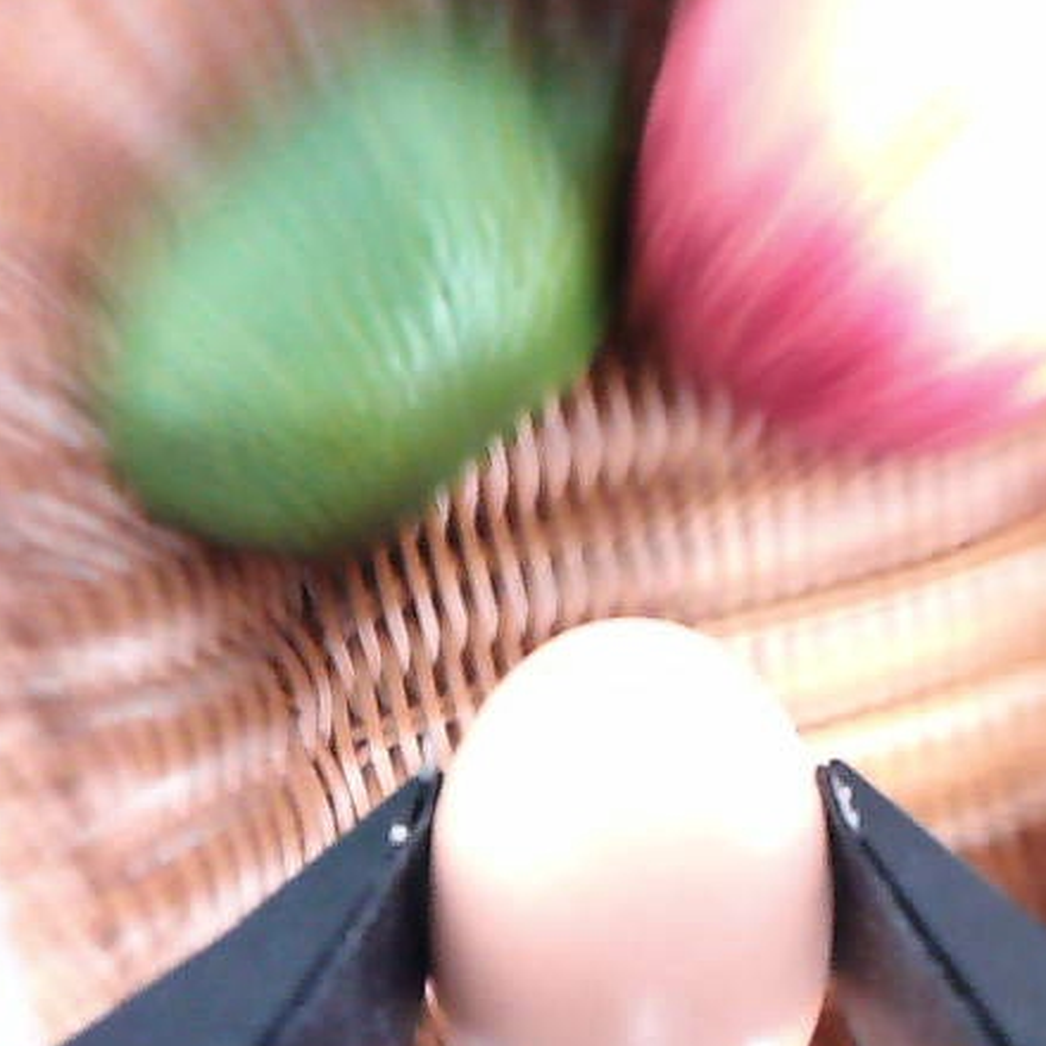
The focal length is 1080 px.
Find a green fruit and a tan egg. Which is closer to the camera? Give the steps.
Green fruit: at (348, 293), depth ≈ 13.4 cm
Tan egg: at (626, 866), depth ≈ 9.5 cm
Compare the depths: 9.5 < 13.4
Answer: tan egg
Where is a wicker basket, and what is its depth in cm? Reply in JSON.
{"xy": [559, 566], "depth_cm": 19.1}
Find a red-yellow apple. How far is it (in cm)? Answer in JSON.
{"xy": [992, 186], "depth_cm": 12.1}
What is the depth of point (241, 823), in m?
0.170
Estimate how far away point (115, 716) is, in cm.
15.3
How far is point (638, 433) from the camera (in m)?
0.189
